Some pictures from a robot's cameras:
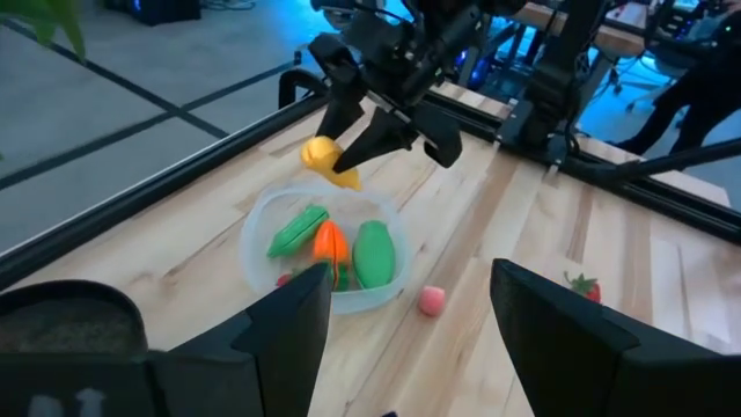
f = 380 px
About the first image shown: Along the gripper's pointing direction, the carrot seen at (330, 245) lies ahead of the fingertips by 10.3 in.
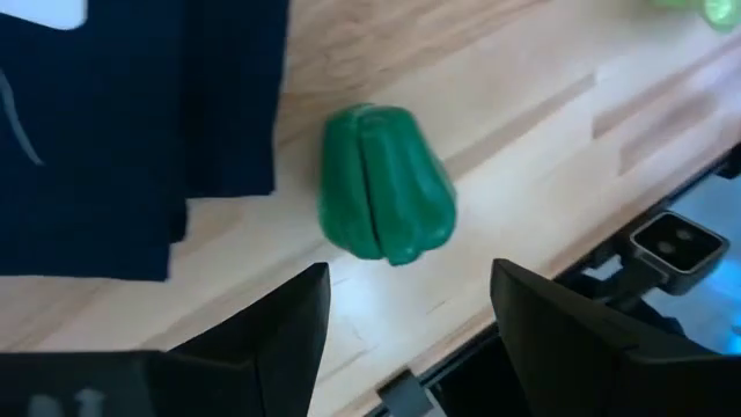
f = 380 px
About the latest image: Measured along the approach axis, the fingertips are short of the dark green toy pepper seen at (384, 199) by 0.5 in.
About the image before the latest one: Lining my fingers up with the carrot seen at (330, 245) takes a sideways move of 2.2 in left.
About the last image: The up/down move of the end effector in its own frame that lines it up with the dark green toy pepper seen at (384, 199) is 0.8 in up.
